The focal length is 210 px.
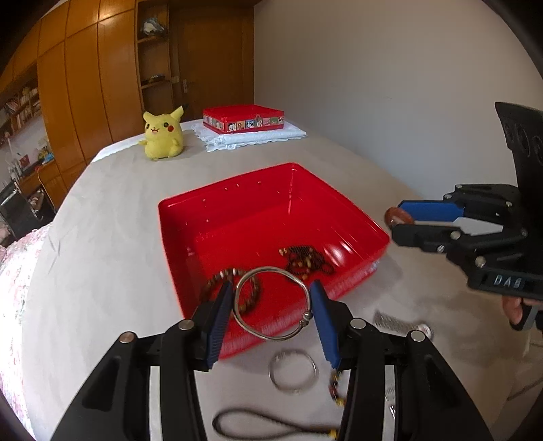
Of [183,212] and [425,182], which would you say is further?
[425,182]

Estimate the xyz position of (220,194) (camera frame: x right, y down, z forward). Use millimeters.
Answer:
(-83, -59, 332)

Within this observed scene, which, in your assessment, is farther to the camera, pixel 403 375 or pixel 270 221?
pixel 270 221

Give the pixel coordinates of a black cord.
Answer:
[267,426]

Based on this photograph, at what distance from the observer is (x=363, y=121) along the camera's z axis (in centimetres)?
106.7

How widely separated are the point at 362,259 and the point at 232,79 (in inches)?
105.98

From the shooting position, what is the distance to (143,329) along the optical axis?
201mm

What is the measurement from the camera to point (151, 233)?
1.049 feet

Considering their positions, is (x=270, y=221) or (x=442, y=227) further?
(x=270, y=221)

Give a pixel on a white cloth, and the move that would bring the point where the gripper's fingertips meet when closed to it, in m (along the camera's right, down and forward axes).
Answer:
[250,137], offset (-0.064, -0.328, 0.475)

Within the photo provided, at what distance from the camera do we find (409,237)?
4.85 inches

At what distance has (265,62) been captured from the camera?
1.760 m

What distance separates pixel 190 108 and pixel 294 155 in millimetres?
2244

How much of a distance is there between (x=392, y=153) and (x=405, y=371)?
1.221m

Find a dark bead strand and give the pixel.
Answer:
(307, 259)

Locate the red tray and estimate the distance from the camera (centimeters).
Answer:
(353, 221), 28.5 centimeters

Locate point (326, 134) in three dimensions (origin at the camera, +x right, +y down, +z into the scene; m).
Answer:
(0.420, -0.741, 1.434)

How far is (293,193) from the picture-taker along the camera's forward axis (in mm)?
397

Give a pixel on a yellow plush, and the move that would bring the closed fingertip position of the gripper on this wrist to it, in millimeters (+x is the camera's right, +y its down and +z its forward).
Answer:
[161, 135], offset (-309, -302, 353)

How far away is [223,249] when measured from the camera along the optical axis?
0.302 metres

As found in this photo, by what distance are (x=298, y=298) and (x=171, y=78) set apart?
231.6 cm

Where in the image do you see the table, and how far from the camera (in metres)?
[101,238], 0.306 metres

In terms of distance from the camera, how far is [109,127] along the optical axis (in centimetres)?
131.8
